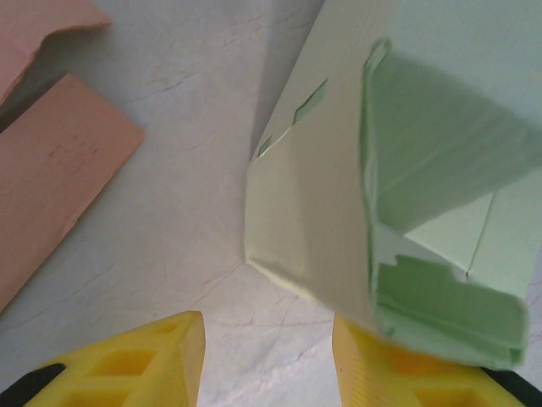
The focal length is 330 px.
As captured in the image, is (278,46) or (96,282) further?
(278,46)

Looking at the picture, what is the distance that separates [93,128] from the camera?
126mm

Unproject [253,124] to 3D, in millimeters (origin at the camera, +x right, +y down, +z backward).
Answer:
(-6, -37, -154)

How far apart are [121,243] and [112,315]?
1.09 inches

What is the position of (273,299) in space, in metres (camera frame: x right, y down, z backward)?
(0.003, 0.043, -0.149)

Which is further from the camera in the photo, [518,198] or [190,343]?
[518,198]

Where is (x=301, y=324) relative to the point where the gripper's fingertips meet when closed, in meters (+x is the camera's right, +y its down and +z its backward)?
(0.015, 0.020, -0.060)

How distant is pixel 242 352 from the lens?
0.468ft

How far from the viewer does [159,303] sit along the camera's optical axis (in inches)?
5.26

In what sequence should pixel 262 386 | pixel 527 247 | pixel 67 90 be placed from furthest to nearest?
pixel 527 247 > pixel 262 386 > pixel 67 90

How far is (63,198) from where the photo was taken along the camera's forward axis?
119 millimetres

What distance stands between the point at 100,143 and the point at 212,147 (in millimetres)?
45

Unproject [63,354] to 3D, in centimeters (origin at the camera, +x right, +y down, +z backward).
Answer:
(-7.5, 5.5, -12.1)

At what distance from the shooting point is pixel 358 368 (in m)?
0.07

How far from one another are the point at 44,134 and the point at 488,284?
0.23 m

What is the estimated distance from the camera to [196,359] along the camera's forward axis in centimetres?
8.4

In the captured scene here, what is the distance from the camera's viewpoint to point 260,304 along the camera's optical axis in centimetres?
14.7

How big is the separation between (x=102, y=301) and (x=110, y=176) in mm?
48

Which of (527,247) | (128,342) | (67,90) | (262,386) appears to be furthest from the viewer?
(527,247)

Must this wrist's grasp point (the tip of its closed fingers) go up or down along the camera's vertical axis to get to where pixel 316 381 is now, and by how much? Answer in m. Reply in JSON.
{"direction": "down", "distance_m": 0.047}

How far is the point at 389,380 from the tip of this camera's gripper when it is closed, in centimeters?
4.1

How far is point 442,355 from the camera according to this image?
0.209 ft

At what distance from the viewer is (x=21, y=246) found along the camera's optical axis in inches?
4.44

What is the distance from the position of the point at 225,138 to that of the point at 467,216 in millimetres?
147

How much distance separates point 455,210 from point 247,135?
0.414 feet

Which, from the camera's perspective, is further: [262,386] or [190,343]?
[262,386]

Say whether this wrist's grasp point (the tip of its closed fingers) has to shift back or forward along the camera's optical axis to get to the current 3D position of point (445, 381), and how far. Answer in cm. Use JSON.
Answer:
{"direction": "back", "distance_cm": 3.5}
